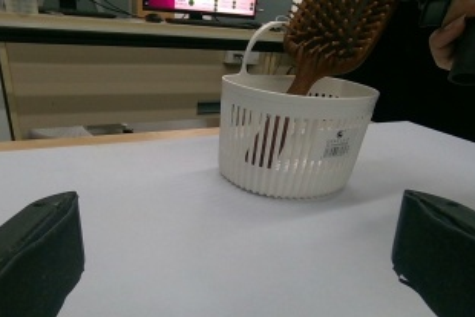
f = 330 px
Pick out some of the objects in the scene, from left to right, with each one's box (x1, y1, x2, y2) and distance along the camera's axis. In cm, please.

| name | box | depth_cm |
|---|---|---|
| white plastic basket | [219, 63, 378, 199] | 30.1 |
| brown wooden hairbrush | [283, 0, 398, 95] | 30.7 |

